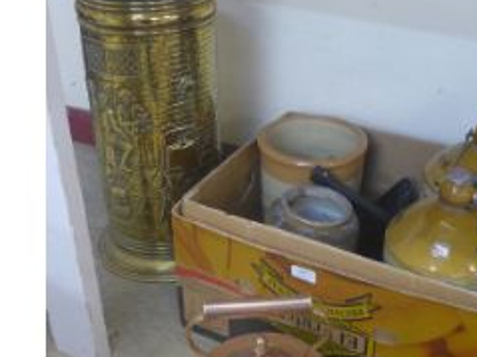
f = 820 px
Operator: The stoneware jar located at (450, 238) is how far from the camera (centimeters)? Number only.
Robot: 112.4
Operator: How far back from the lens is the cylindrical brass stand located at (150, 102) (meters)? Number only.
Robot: 1.325
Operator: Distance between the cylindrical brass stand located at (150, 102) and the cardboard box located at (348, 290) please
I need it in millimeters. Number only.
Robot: 451
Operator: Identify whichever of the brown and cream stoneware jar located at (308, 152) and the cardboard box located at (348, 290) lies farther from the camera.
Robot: brown and cream stoneware jar
